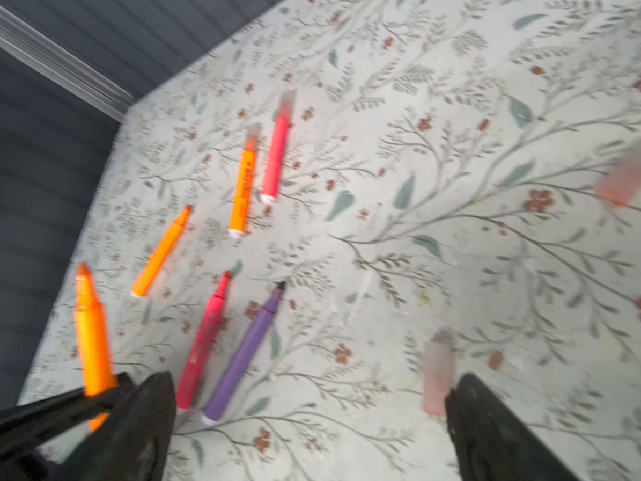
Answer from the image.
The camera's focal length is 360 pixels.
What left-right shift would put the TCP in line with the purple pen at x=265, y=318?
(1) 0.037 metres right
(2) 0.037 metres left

2

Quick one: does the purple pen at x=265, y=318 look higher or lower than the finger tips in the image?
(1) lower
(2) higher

2

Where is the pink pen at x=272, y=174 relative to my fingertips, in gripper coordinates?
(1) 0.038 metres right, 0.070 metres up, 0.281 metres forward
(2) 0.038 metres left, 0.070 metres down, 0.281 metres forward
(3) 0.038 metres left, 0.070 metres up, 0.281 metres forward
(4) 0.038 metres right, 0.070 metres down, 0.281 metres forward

2

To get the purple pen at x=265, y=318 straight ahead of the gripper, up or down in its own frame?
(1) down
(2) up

1

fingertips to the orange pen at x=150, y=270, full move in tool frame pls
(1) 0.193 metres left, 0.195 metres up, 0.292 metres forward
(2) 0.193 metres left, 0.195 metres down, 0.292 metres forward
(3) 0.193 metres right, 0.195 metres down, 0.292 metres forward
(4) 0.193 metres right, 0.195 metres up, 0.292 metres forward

2

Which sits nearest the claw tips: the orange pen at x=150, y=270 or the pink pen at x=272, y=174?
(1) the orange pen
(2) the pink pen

2

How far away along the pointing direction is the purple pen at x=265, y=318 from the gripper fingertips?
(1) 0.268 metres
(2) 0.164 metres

2

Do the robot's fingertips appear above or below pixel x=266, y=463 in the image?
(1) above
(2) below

1

